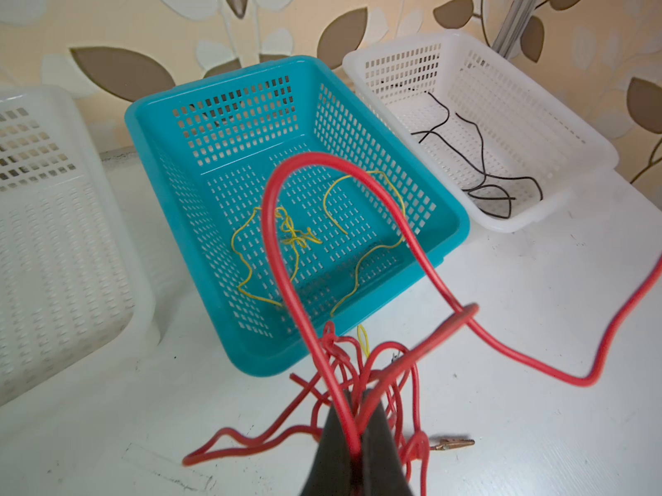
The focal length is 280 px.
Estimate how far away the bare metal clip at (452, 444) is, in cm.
30.3
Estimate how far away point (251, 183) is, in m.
0.418
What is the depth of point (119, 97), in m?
0.401
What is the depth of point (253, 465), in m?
0.263
